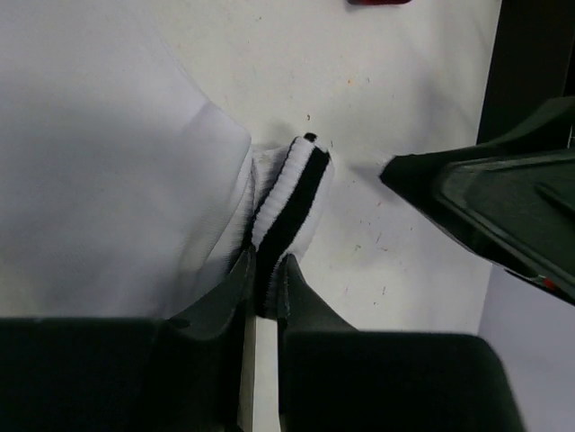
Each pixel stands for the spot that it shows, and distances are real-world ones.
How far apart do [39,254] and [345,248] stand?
0.174 m

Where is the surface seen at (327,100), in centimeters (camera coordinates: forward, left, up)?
(19.3, -2.3, 6.5)

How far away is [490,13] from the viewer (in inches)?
15.22

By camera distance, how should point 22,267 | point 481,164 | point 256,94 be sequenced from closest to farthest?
point 22,267
point 481,164
point 256,94

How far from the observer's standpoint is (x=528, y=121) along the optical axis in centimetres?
19.8

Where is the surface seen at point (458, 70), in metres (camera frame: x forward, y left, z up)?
(0.343, -0.170, 0.145)

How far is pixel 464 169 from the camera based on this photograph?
124mm

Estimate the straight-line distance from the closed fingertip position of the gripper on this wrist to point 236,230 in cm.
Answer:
2.1

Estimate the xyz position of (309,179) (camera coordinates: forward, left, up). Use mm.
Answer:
(151, -10, 17)

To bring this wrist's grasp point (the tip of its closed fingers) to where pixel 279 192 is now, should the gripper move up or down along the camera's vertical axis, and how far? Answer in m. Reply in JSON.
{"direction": "up", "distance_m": 0.029}

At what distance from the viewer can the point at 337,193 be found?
8.53 inches

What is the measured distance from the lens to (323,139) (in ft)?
0.646

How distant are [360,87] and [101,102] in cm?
15.6

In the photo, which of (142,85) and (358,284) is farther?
(358,284)

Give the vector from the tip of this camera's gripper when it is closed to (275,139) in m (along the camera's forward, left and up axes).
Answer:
(0.019, -0.001, 0.055)

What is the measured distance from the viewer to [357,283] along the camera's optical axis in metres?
0.256

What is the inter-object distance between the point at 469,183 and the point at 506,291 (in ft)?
2.169

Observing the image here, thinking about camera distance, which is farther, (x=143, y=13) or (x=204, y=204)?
(x=204, y=204)

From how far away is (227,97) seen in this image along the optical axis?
0.469 feet

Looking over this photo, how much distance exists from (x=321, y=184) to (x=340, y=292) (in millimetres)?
110

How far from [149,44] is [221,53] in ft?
0.099

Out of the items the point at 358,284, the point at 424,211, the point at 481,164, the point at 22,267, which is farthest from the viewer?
the point at 358,284

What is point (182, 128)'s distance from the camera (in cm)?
13.0

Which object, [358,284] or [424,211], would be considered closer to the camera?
[424,211]

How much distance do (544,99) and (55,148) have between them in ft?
1.513

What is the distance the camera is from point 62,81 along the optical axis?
3.91 inches

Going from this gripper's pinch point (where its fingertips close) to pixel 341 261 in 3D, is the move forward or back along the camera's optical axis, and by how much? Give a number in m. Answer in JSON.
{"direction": "forward", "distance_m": 0.085}
